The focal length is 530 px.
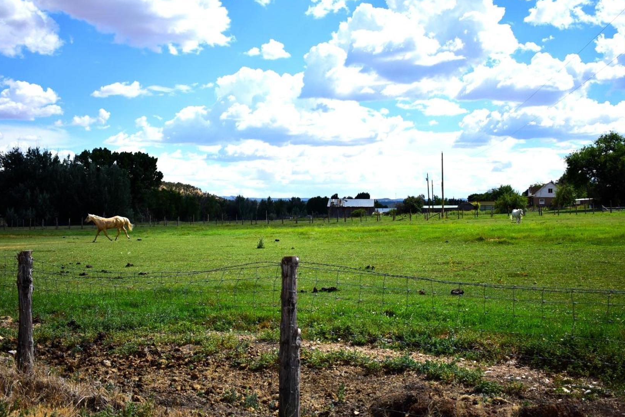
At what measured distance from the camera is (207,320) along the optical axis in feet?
41.1

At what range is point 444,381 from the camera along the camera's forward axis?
806 centimetres

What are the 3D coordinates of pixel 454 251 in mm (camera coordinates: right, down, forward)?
(8058, 2422, 29962)

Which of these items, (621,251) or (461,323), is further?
(621,251)

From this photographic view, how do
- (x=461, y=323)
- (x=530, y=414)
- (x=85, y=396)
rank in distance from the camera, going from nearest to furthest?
(x=530, y=414), (x=85, y=396), (x=461, y=323)

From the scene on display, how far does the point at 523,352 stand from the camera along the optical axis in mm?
9464

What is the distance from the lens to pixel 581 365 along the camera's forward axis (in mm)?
8572

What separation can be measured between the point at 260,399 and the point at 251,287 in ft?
33.1

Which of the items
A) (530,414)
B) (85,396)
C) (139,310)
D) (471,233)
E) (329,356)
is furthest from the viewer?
(471,233)

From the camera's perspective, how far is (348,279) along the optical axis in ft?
65.2

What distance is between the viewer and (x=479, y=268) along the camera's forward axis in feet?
72.5

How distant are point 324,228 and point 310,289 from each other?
1794 inches

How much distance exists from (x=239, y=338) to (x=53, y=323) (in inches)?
184

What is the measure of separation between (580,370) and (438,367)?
224cm

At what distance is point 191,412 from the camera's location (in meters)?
7.22

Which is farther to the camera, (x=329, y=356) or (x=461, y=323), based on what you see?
(x=461, y=323)

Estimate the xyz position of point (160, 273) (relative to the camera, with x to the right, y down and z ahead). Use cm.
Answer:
(-631, 271, 2209)

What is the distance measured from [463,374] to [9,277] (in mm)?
18250

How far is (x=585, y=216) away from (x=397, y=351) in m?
65.7

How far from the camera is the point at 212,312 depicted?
1314 cm

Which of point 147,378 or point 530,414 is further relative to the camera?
point 147,378

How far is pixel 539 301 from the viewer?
13.9 meters

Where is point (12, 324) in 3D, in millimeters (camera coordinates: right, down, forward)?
(-6966, 2705, 12419)
